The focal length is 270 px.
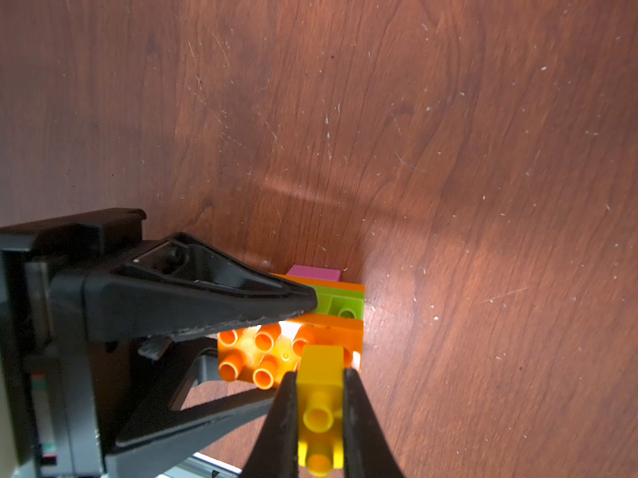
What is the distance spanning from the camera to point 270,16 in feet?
0.483

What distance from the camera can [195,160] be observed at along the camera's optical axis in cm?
17.4

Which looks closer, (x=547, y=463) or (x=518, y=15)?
(x=518, y=15)

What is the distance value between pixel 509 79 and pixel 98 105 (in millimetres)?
246

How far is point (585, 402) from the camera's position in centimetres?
16.3

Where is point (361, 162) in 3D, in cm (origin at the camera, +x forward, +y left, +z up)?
(15.6, -2.5, 4.2)

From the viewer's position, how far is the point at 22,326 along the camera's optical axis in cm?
8.9

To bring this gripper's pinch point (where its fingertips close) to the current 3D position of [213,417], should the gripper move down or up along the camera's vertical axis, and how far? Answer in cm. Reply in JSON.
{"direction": "down", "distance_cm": 2.1}

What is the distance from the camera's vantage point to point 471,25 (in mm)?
132

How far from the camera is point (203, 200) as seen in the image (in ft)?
0.587

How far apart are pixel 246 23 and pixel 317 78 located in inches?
1.94

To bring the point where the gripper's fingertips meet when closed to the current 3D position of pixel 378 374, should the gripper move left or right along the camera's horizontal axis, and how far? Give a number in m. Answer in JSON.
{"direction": "right", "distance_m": 0.038}

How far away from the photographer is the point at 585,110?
0.132 metres

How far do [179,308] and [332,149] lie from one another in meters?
0.110

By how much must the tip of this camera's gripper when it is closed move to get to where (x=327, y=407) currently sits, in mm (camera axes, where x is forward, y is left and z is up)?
(-21, 0, 6)

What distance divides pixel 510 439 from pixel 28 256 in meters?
0.266

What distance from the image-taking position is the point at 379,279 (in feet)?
0.556

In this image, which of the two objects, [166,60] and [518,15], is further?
[166,60]

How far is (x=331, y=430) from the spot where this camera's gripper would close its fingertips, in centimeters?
2.8

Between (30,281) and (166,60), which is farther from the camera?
(166,60)

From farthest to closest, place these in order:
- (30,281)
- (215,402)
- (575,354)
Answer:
(575,354), (215,402), (30,281)

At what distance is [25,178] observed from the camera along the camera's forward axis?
20.0 cm

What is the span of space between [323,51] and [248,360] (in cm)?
15.6

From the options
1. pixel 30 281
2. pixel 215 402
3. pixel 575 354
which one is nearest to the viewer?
pixel 30 281

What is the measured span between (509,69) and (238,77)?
0.481 ft

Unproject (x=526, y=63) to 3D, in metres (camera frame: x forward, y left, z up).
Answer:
(0.132, -0.104, 0.082)

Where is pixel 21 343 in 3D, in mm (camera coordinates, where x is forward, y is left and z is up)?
(88, 96, -31)
